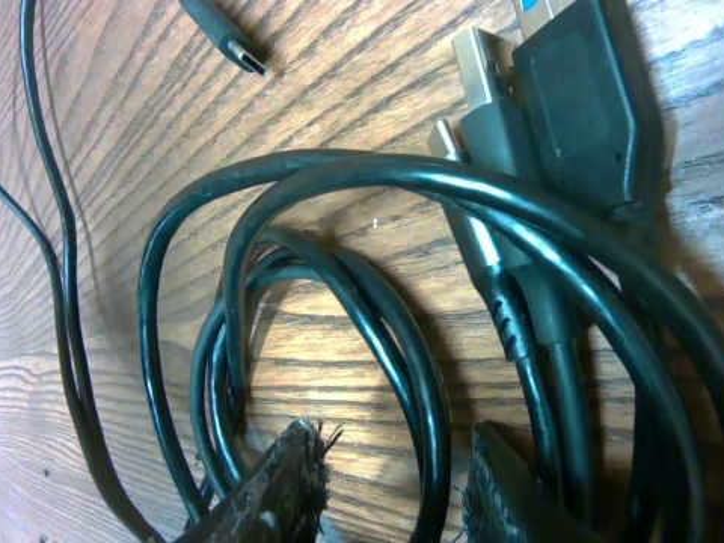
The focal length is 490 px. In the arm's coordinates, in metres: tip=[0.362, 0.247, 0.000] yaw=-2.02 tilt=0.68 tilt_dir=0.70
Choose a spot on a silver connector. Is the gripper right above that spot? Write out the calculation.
Silver connector: pixel (483, 50)
Where the gripper would land: (413, 440)
Error right in the picture: about 0.012 m
Error up in the picture: about 0.072 m
Picture right, in the arm's axes = (cos(yaw), sin(yaw)) = (cos(-2.02), sin(-2.02)) = (-0.434, -0.901)
Picture up, in the arm's axes = (-sin(yaw), cos(yaw)) = (0.901, -0.434)
Move = error right * picture right + error up * picture up = 0.012 * (-0.434, -0.901) + 0.072 * (0.901, -0.434) = (0.060, -0.042) m
Goal = tip + move = (0.362, 0.247) + (0.060, -0.042) = (0.422, 0.205) m
Distance to move = sqrt(0.060^2 + (-0.042)^2) = 0.073 m
Lined up (within 0.02 m)? 0.073 >= 0.02, so no
